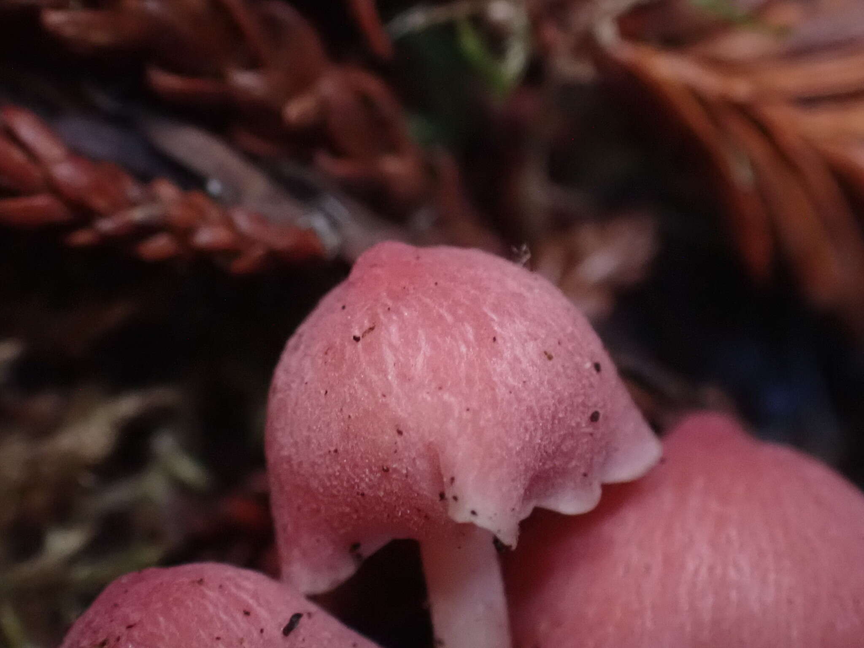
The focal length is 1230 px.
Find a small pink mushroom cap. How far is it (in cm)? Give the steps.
Position in the image: (440, 409)
Edges: (271, 464), (609, 360)
Size in the image = sqrt((609 - 271)**2 + (464 - 360)**2) = 354 px
Physical size ~ 1.4 cm
Depth = focal length * physical size / size in the image = 1230 * 1.4 / 354 = 4.9 cm
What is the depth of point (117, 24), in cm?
5.7
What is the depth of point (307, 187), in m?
0.06
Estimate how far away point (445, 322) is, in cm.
4.7
